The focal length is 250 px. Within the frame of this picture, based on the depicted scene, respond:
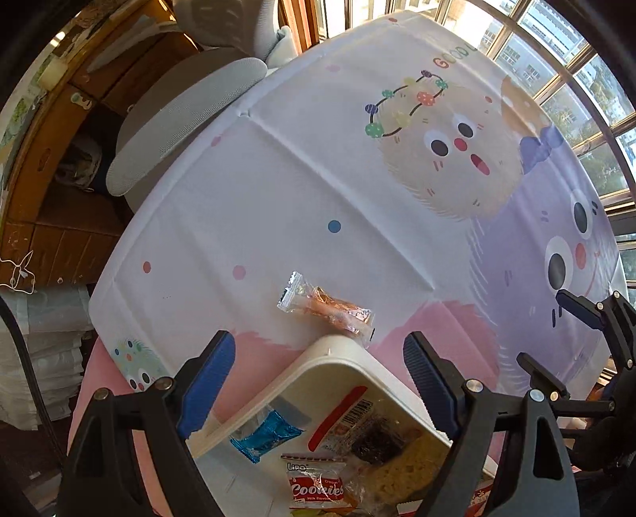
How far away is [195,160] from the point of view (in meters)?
0.21

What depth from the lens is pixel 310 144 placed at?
0.652 ft

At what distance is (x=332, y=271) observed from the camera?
19.8 cm

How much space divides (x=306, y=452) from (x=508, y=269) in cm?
26.9

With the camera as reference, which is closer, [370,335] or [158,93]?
[370,335]

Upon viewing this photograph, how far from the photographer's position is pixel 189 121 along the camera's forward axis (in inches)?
7.86

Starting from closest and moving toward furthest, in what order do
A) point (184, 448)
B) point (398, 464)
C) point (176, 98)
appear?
point (184, 448) < point (398, 464) < point (176, 98)

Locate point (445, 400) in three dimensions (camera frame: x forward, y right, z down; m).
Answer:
(0.067, 0.044, 0.045)

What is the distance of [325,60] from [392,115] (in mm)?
106

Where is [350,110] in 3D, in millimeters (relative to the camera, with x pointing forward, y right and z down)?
(195, 32, -151)

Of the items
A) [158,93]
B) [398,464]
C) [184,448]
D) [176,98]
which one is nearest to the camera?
[184,448]

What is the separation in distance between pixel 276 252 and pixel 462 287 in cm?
16.5

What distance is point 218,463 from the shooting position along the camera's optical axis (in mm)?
205

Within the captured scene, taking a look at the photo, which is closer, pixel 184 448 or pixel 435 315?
pixel 184 448

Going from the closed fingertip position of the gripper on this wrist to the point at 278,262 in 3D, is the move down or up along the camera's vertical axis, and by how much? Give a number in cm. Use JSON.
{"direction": "up", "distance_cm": 4.1}

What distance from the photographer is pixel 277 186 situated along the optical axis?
0.662ft

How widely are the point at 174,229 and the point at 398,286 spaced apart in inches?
8.51

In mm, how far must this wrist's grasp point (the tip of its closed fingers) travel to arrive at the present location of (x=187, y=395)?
78

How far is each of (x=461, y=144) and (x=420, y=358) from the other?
207mm

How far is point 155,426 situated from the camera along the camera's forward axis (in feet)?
0.16

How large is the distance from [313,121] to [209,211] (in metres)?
0.13

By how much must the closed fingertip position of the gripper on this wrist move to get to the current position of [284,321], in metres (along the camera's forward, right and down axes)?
(0.071, -0.027, 0.009)

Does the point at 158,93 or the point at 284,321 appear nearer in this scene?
the point at 284,321

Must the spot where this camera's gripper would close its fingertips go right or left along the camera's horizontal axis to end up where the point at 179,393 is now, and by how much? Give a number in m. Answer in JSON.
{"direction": "left", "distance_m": 0.046}

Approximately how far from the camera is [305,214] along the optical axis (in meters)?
0.20

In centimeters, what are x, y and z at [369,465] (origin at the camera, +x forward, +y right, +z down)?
(17.8, 5.2, 19.1)

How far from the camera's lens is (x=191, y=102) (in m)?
0.20
